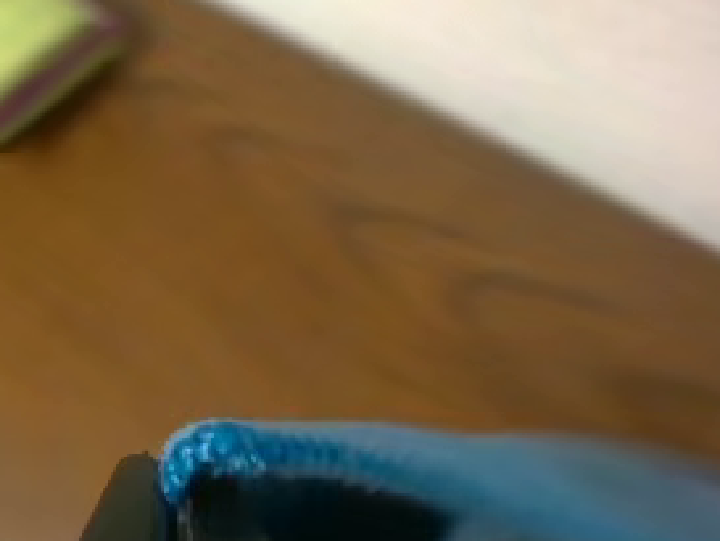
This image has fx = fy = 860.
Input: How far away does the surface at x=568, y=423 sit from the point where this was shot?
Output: 53.3 cm
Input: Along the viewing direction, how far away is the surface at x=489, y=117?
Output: 63.0 cm
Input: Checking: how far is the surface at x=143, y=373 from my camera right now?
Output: 54.8 cm
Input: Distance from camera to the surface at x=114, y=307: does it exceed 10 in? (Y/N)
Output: Y
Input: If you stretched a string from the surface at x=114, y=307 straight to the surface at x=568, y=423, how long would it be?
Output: 28.8 cm
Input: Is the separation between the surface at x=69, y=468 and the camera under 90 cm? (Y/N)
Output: Y
